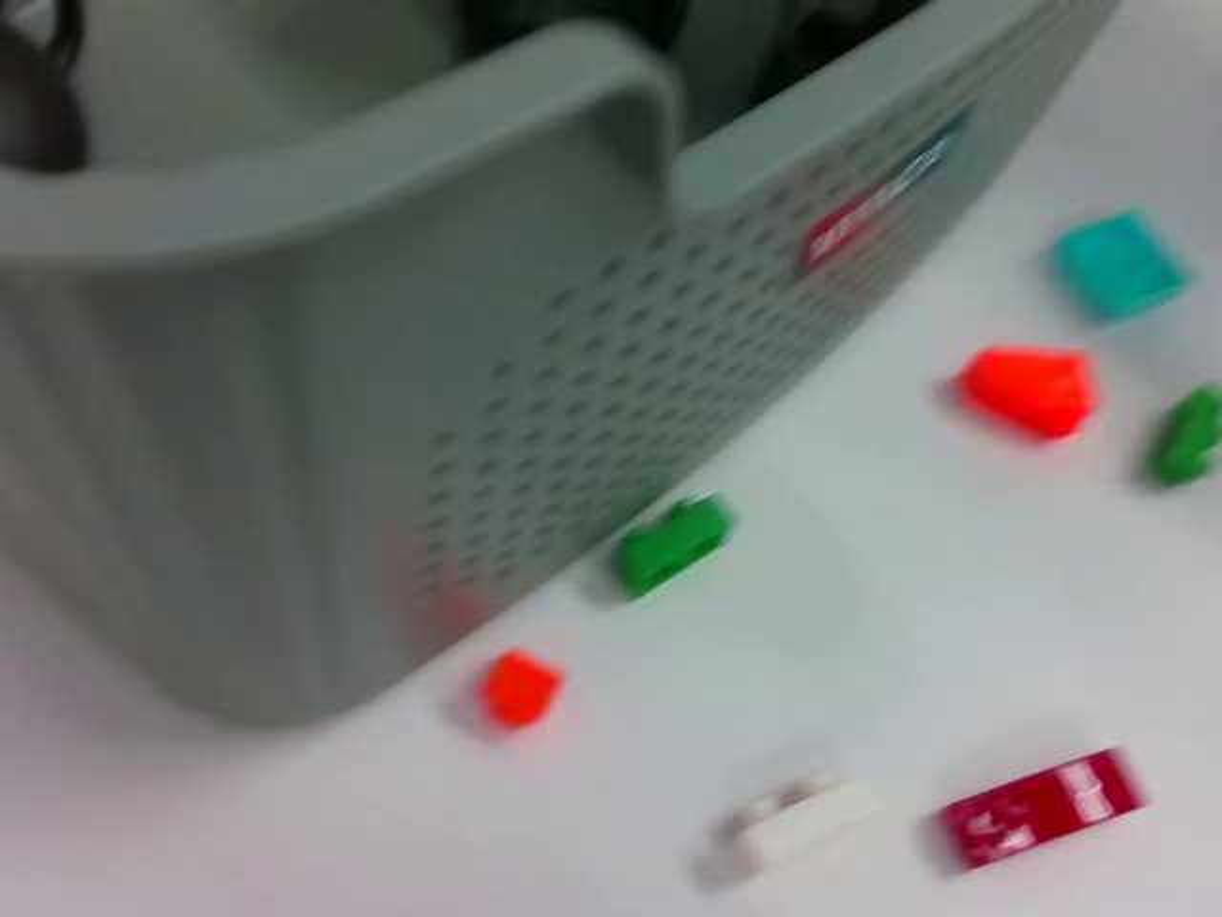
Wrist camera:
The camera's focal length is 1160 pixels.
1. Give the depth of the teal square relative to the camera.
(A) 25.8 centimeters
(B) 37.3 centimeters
(B)
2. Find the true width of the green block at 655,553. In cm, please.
1.4 centimeters
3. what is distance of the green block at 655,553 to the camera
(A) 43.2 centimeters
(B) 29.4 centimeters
(B)
